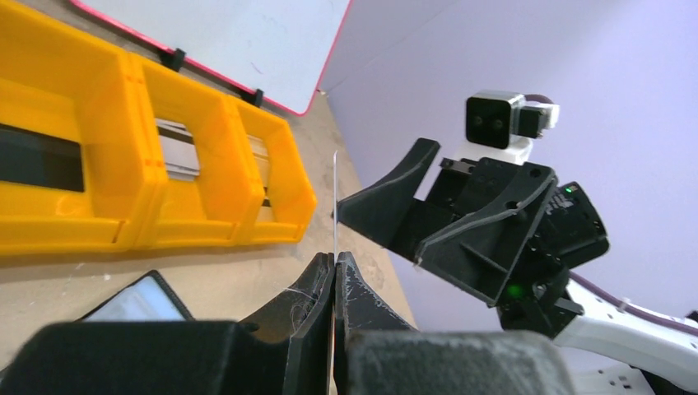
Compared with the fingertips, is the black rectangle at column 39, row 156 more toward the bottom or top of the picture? top
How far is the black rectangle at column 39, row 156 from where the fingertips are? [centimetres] 30.0 centimetres
